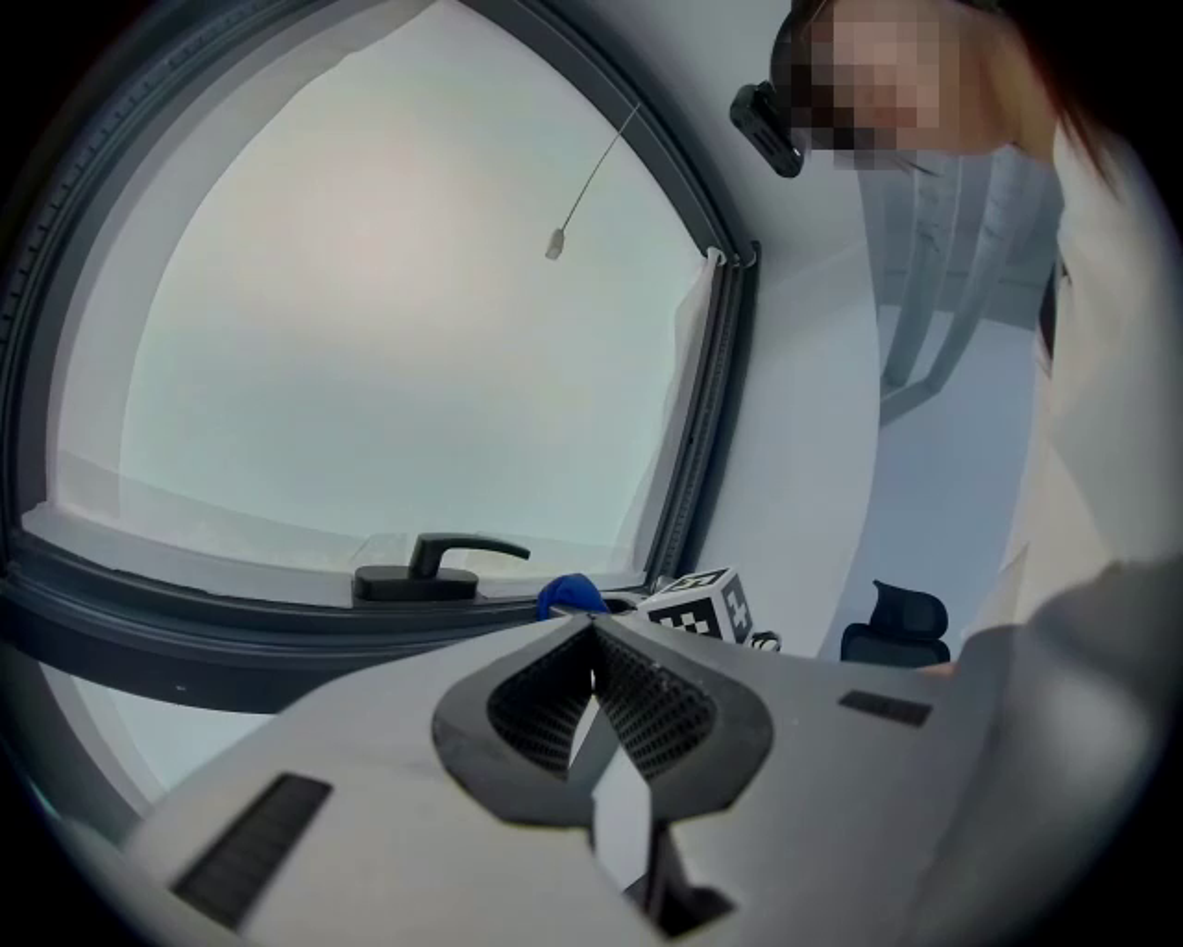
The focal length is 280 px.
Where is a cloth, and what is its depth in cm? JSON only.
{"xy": [566, 596], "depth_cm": 28.5}
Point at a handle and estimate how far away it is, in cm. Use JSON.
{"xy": [431, 563], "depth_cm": 23.1}
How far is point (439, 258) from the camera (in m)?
0.20
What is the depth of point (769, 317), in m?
0.48
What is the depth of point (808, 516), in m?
0.39
